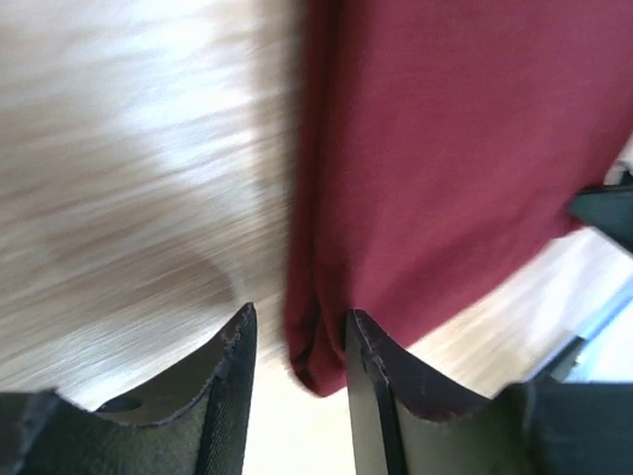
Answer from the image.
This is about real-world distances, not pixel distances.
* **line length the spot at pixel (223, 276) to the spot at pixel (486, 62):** 0.121 metres
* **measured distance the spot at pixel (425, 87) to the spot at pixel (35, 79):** 0.113 metres
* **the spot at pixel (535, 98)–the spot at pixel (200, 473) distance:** 0.204 metres
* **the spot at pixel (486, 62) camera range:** 0.172 metres
